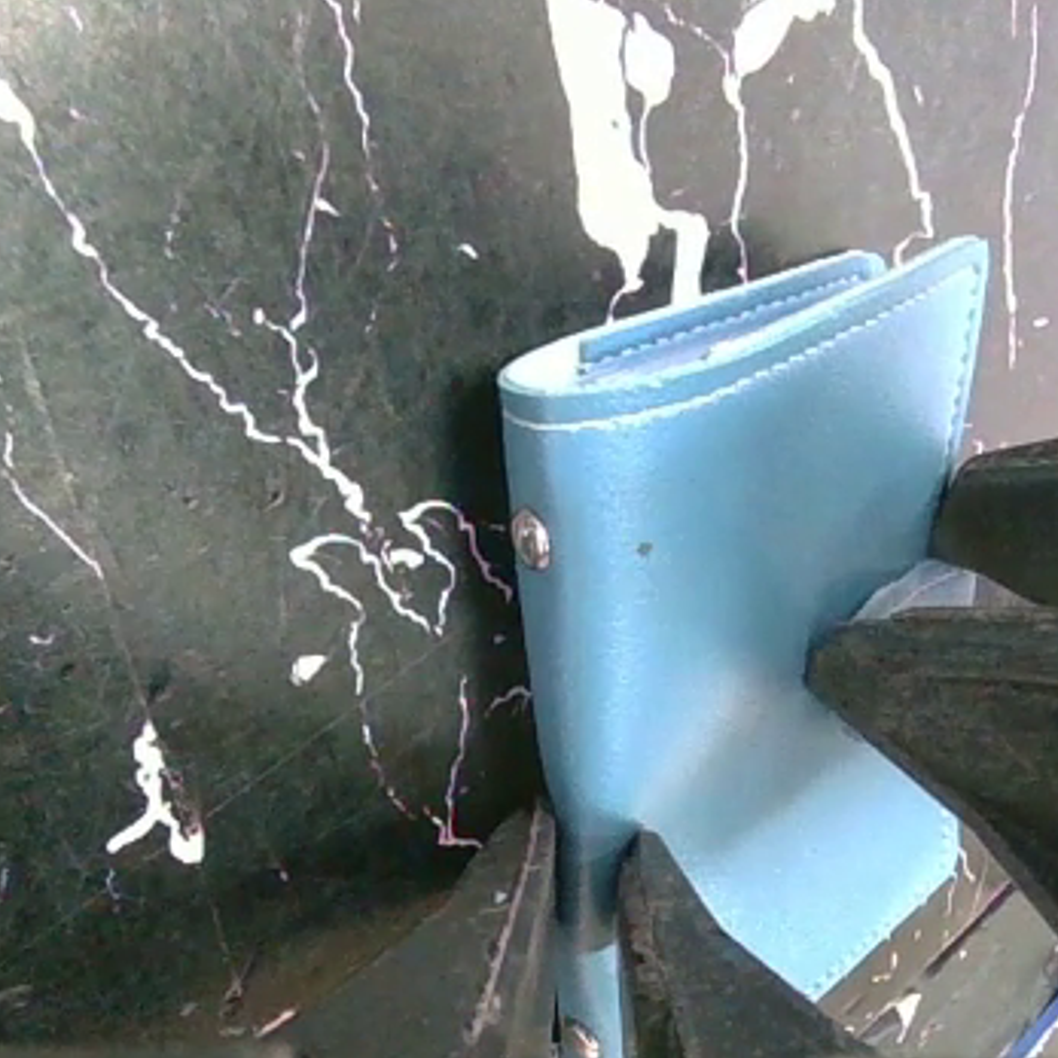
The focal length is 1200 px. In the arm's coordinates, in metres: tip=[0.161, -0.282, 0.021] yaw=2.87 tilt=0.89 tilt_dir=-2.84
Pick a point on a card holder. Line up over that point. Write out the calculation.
Card holder: at (748, 574)
Spot straight below the gripper: (540, 834)
Offset right in the picture ≈ 0.016 m
Offset up in the picture ≈ 0.037 m
Picture right, in the arm's axes = (cos(yaw), sin(yaw)) = (cos(2.87), sin(2.87)) = (-0.963, 0.268)
Picture up, in the arm's axes = (-sin(yaw), cos(yaw)) = (-0.268, -0.963)
Move = offset right * picture right + offset up * picture up = 0.016 * (-0.963, 0.268) + 0.037 * (-0.268, -0.963) = (-0.025, -0.031) m
Target = tip + move = (0.161, -0.282) + (-0.025, -0.031) = (0.136, -0.313) m
Length of the move = sqrt((-0.025)^2 + (-0.031)^2) = 0.040 m
Lined up before the move (within 0.02 m)? 0.040 >= 0.02, so no
